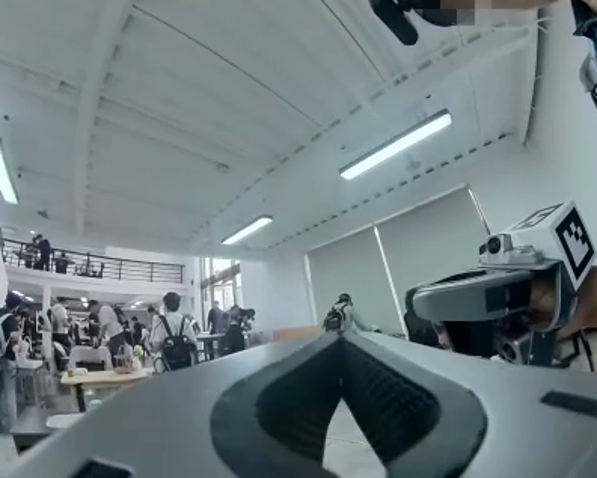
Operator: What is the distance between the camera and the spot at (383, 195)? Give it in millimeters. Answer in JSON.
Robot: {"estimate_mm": 3568}
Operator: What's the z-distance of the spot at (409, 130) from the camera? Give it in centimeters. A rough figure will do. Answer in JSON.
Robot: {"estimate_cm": 169}
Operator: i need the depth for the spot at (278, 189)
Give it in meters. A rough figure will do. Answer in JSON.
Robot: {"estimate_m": 2.96}
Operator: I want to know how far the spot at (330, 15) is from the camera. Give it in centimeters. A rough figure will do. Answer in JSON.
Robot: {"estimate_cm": 101}
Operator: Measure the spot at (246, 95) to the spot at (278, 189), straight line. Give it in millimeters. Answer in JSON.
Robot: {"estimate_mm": 1470}
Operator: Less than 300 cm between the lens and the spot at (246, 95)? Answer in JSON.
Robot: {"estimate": true}
